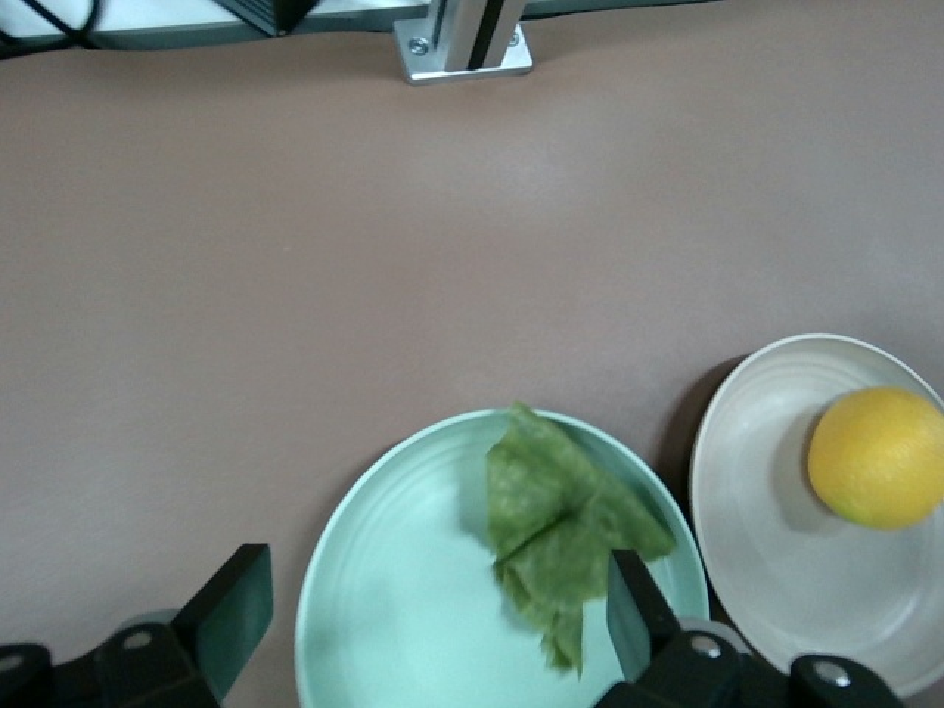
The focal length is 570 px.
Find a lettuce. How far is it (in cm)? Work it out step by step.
Location: (570, 524)
Edge pixels: (505, 595), (600, 467)
Span in the image = √((600 - 505)² + (595 - 467)²) = 159 px
Physical span ≈ 7.8 cm
Depth = focal length · physical span / span in the image = 570 · 7.8 / 159 = 28.0 cm
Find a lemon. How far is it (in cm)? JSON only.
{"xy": [878, 459], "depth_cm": 30.3}
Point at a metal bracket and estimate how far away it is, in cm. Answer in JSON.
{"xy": [460, 42], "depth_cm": 32.2}
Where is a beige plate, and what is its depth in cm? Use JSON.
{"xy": [760, 494], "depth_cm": 33.4}
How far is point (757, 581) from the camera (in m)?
0.316
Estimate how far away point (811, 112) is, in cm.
40.9
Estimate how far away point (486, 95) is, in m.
0.352
